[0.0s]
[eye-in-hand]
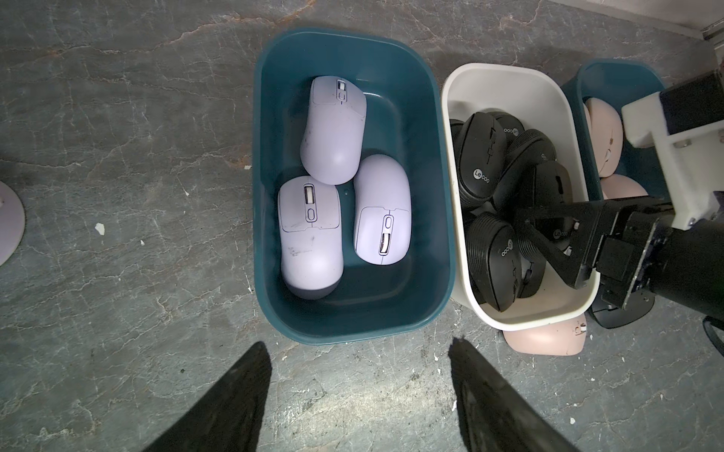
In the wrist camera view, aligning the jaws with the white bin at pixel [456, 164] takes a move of 3.7 inches to the right and 0.7 inches up.
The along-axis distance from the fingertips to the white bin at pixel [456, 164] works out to 7.2 inches.
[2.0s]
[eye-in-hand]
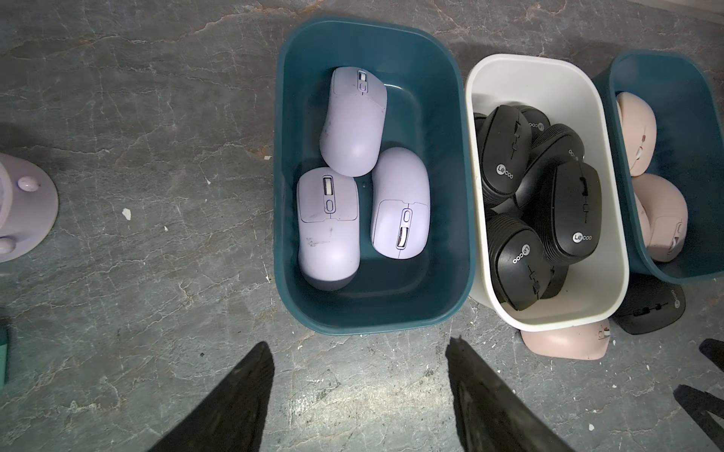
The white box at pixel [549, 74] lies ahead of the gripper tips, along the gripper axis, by 9.6 inches.
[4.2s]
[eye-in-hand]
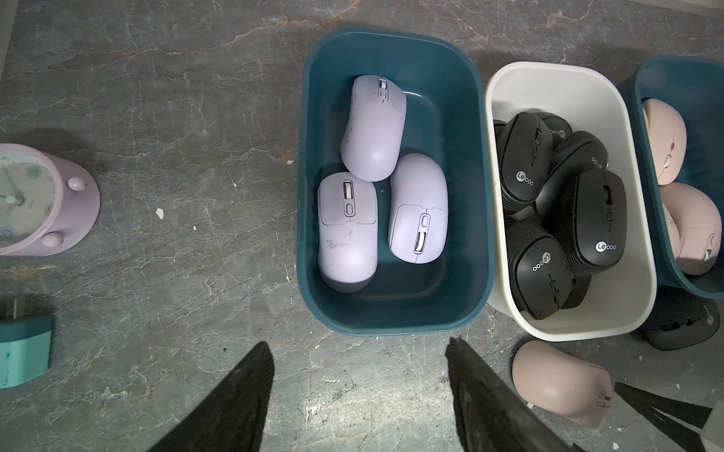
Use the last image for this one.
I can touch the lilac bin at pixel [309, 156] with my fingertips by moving 1.7 inches to the left, 1.3 inches up and 6.0 inches forward.
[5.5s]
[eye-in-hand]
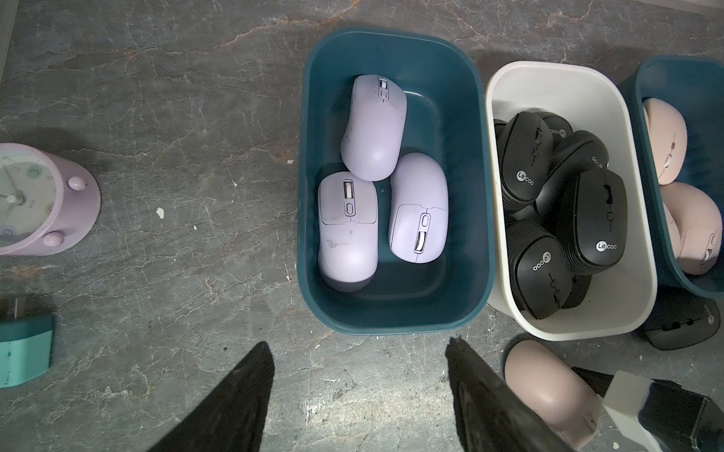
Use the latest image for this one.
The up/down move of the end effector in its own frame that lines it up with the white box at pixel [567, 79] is 3.5 inches up.
